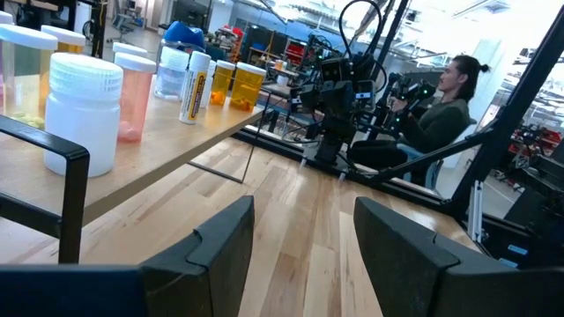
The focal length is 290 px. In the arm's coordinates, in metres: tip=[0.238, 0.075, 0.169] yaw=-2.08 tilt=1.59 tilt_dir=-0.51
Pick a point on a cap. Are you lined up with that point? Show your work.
Cap: at (136, 62)
Going straight down, the gripper lands: below the picture
Offset right in the picture ≈ -0.120 m
Offset up in the picture ≈ 0.102 m
Picture right, in the arm's axes = (cos(yaw), sin(yaw)) = (cos(-2.08), sin(-2.08)) = (-0.487, -0.873)
Picture up, in the arm's axes = (-sin(yaw), cos(yaw)) = (0.873, -0.487)
Move = offset right · picture right + offset up · picture up = -0.120 · (-0.487, -0.873) + 0.102 · (0.873, -0.487) = (0.147, 0.055) m
New position = tip + move = (0.238, 0.075) + (0.147, 0.055) = (0.385, 0.130) m
Distance to move = √(0.147² + 0.055²) = 0.157 m
Lined up (within 0.02 m)? 0.157 ≥ 0.02, so no
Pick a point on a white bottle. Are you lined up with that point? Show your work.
White bottle: at (85, 77)
Going straight down, the gripper lands: below the picture
Offset right in the picture ≈ -0.113 m
Offset up in the picture ≈ 0.041 m
Picture right, in the arm's axes = (cos(yaw), sin(yaw)) = (cos(-2.08), sin(-2.08)) = (-0.487, -0.873)
Picture up, in the arm's axes = (-sin(yaw), cos(yaw)) = (0.873, -0.487)
Move = offset right · picture right + offset up · picture up = -0.113 · (-0.487, -0.873) + 0.041 · (0.873, -0.487) = (0.091, 0.079) m
New position = tip + move = (0.238, 0.075) + (0.091, 0.079) = (0.329, 0.154) m
Distance to move = √(0.091² + 0.079²) = 0.121 m
Lined up (within 0.02 m)? 0.121 ≥ 0.02, so no
